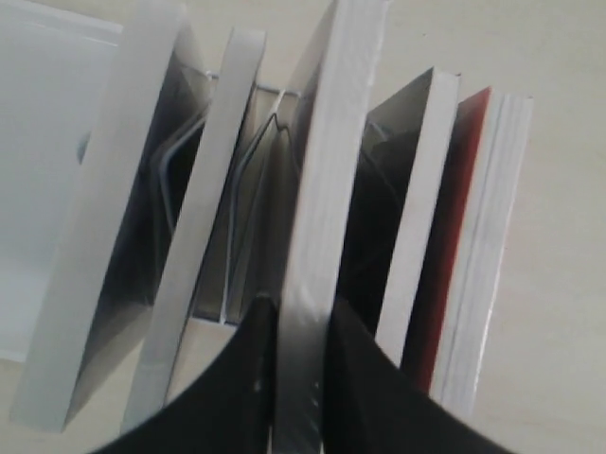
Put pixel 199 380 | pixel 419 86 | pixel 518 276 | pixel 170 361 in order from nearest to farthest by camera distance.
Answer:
1. pixel 199 380
2. pixel 170 361
3. pixel 419 86
4. pixel 518 276

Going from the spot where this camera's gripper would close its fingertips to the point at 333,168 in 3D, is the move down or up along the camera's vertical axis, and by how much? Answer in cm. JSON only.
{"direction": "up", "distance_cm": 4.0}

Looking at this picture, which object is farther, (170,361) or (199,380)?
(170,361)

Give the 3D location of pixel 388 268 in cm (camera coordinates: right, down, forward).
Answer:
(3.0, 2.1, 16.2)

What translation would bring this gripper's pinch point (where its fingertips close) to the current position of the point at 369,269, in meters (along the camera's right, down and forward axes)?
(0.031, -0.005, 0.088)

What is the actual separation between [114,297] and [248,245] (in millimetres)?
199

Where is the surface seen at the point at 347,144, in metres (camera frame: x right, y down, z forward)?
(0.010, -0.014, 0.101)

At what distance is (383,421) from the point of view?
0.220 ft

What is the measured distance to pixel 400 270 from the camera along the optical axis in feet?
0.527

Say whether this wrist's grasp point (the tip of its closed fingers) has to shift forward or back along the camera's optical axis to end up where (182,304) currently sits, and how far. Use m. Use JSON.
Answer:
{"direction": "forward", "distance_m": 0.036}

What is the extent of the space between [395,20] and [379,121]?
205 millimetres

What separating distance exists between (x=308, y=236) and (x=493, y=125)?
10.1cm

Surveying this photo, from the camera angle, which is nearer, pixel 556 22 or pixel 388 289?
pixel 388 289

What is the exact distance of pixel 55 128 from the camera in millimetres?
369

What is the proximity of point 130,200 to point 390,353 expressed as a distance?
104mm

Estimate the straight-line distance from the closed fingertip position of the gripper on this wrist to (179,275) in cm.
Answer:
5.5

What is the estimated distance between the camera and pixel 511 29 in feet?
1.308

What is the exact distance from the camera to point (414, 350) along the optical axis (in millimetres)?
170

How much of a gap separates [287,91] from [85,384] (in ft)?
0.885

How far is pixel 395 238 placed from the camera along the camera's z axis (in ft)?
0.538

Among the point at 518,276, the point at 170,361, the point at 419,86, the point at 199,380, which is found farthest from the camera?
the point at 518,276

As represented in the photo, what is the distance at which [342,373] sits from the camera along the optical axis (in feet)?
0.278

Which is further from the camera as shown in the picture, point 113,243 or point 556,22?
point 556,22

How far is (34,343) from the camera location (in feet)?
0.502

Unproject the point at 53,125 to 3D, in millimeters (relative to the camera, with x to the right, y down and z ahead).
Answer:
(-194, -65, 369)

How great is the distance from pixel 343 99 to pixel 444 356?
3.99 inches

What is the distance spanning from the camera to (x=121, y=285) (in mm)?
184
